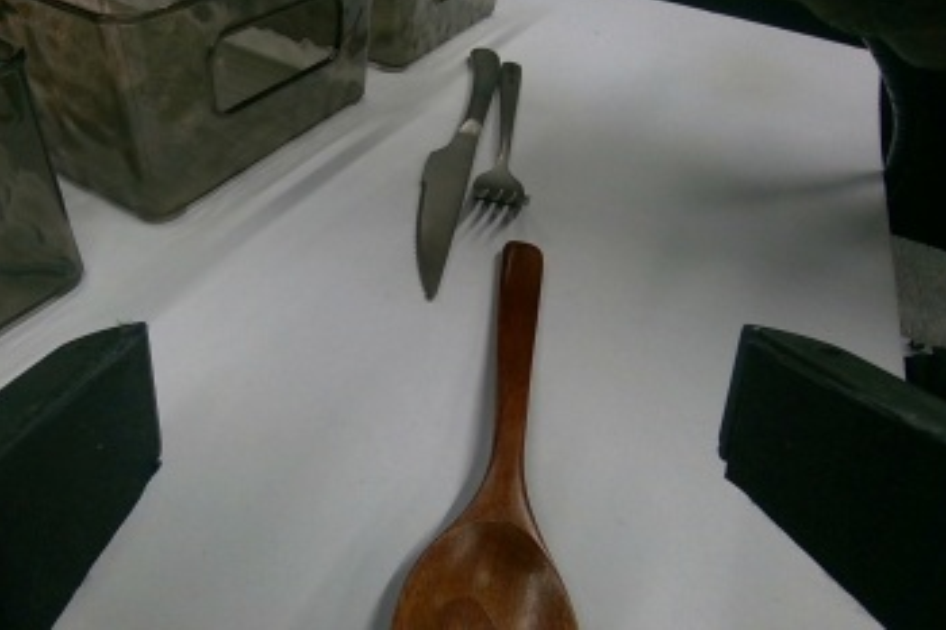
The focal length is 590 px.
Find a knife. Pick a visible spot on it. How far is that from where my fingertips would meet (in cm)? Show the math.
Where the fingertips would meet: at (436, 344), depth ≈ 11.4 cm
Knife: at (452, 160), depth ≈ 27.4 cm
Ahead = object depth - fingertip depth = 27.4 - 11.4 = 16.0 cm
Right of the fingertips ≈ 2.1 cm
Down from the fingertips ≈ -7.5 cm
Total distance = √(ahead² + right² + down²) = √(16.0² + 2.1² + (-7.5)²) = 17.8 cm
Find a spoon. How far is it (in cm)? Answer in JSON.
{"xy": [485, 582], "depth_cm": 13.2}
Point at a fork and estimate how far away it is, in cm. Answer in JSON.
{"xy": [495, 190], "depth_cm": 26.0}
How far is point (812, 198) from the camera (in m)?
0.292
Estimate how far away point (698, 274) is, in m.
0.240
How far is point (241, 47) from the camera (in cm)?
32.1
